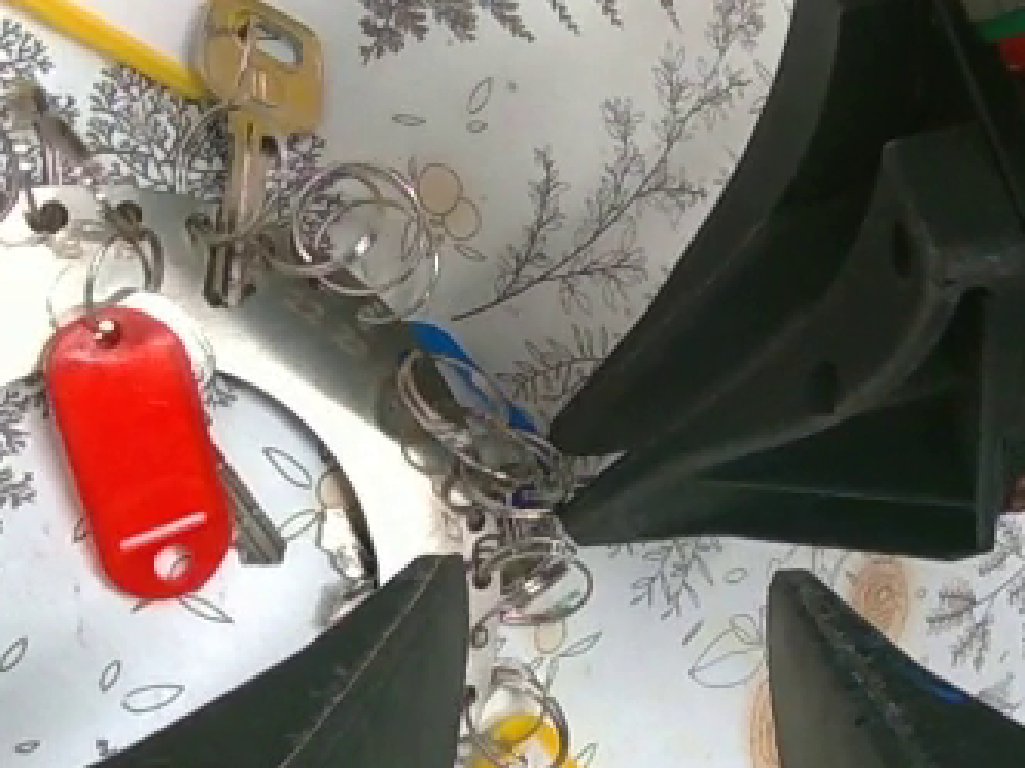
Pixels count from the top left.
Want the silver key located at (254, 60) closer to the image centre? Push it from which side, right or left? Answer in JSON. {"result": "left"}
If the photo were rotated 90 degrees clockwise, which would be further left: the red tag located at (125, 393) or the silver key located at (254, 60)? Answer in JSON. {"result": "the red tag"}
